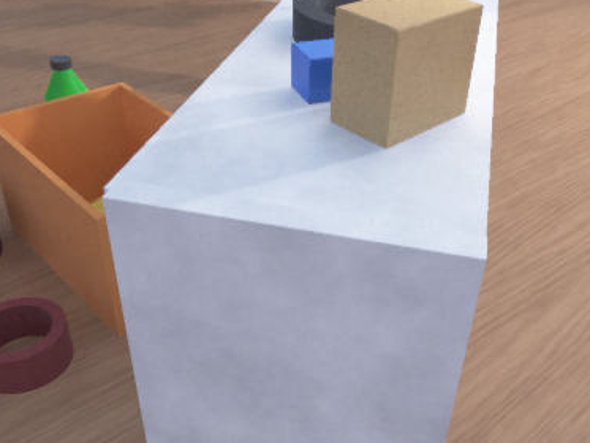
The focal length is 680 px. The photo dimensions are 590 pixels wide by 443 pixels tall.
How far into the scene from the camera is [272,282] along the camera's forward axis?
32.2 centimetres

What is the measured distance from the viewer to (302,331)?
1.097ft

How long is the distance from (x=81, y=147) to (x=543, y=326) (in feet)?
2.277

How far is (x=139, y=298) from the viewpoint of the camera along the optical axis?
0.350 metres

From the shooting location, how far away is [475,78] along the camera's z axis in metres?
0.449

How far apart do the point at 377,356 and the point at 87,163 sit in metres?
0.802

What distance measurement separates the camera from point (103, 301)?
2.690ft

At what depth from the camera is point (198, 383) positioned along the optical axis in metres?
0.376

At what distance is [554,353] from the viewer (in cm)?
80.7

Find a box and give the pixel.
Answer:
[402,62]

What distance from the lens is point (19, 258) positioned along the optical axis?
0.953m

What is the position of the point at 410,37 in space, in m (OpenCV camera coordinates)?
(0.057, -0.091, 0.335)

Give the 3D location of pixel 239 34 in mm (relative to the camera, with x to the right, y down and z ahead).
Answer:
(-134, -461, 1707)

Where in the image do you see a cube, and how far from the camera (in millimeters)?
(312, 70), 396 millimeters
